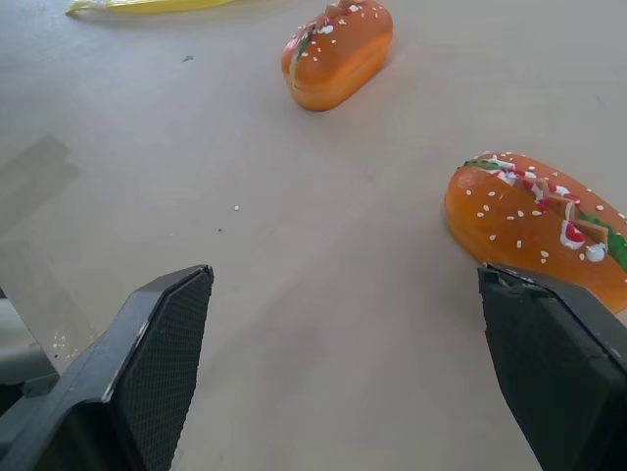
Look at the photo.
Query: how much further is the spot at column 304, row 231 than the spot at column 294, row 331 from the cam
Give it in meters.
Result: 0.030
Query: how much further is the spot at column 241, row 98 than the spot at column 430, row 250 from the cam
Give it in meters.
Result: 0.082
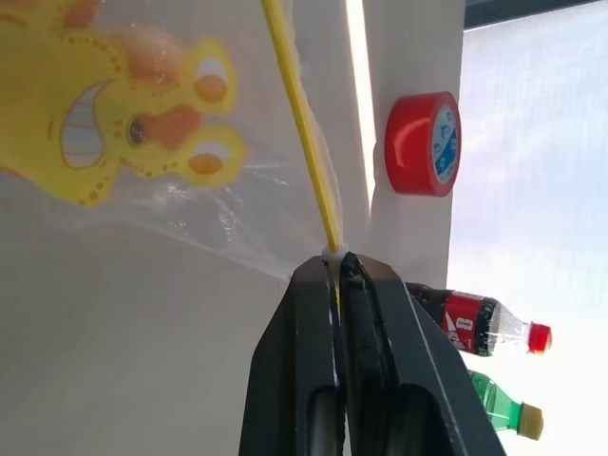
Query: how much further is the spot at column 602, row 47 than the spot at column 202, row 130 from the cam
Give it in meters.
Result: 0.434
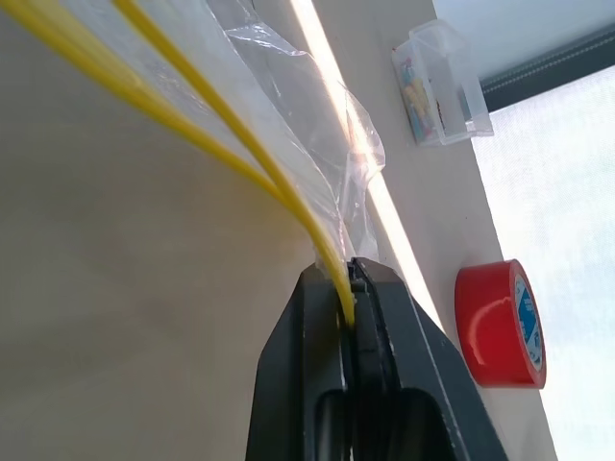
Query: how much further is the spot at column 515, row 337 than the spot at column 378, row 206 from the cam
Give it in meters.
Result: 0.046
